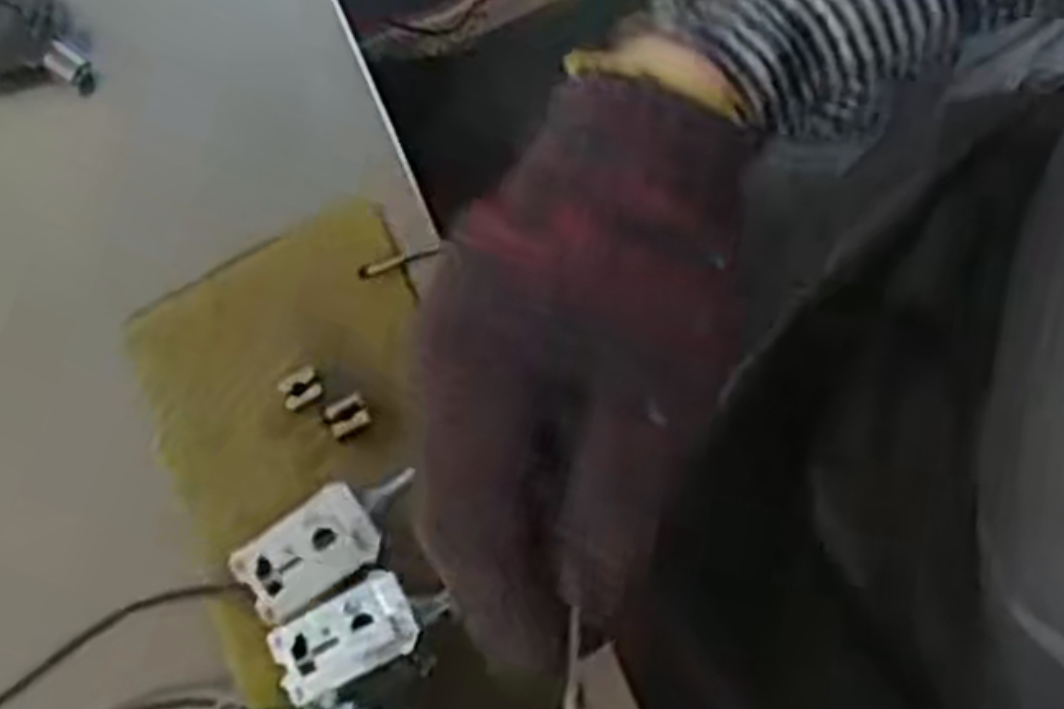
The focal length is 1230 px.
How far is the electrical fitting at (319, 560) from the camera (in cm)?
34.8
